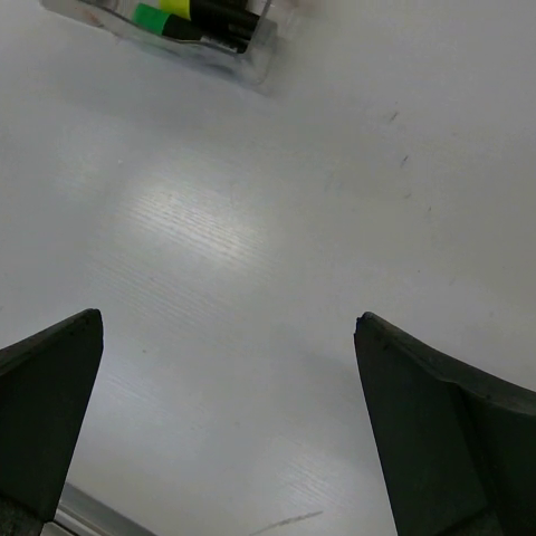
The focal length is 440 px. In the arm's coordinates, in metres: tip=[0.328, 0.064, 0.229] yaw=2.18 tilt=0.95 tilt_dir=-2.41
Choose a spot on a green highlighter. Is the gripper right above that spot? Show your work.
Green highlighter: at (165, 25)
Spot straight below the gripper: (285, 306)
Error right in the picture: about -0.097 m
Error up in the picture: about 0.236 m
Picture right, in the arm's axes = (cos(yaw), sin(yaw)) = (cos(2.18), sin(2.18)) = (-0.572, 0.820)
Picture up, in the arm's axes = (-sin(yaw), cos(yaw)) = (-0.820, -0.572)
Move = error right * picture right + error up * picture up = -0.097 * (-0.572, 0.820) + 0.236 * (-0.820, -0.572) = (-0.138, -0.215) m
Goal = tip + move = (0.328, 0.064) + (-0.138, -0.215) = (0.190, -0.151) m
Distance to move = sqrt((-0.138)^2 + (-0.215)^2) = 0.255 m
Lined up (within 0.02 m)? 0.255 >= 0.02, so no
